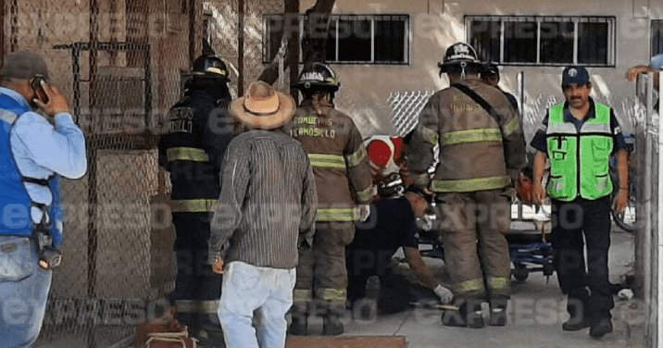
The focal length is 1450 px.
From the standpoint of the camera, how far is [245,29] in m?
14.1

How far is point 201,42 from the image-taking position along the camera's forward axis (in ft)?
43.6

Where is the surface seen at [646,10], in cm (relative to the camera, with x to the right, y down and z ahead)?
(471, -244, 2155)

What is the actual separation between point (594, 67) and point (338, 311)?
12432mm

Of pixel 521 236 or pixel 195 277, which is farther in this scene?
pixel 521 236

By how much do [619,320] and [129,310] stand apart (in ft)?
11.8

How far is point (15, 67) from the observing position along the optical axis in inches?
272

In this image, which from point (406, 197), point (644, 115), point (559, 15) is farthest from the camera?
point (559, 15)

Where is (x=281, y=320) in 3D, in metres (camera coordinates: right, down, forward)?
(-0.27, 0.79, 7.83)

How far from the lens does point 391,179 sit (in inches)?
472

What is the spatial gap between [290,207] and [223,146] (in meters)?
1.90

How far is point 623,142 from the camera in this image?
10.2m

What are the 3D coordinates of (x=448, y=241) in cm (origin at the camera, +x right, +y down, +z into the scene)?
(86, 49, 1063)

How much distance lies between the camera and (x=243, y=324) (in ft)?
25.0

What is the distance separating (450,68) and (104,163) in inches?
111

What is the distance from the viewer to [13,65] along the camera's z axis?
6.92 metres

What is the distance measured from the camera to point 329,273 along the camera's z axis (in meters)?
10.3

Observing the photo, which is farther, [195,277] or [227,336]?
[195,277]

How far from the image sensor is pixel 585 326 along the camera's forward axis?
10.3 m

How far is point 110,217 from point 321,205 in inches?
70.9

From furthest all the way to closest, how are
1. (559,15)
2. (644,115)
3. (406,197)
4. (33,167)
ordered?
(559,15)
(406,197)
(644,115)
(33,167)

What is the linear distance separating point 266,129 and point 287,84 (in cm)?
712

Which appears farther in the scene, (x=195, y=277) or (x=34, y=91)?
(x=195, y=277)
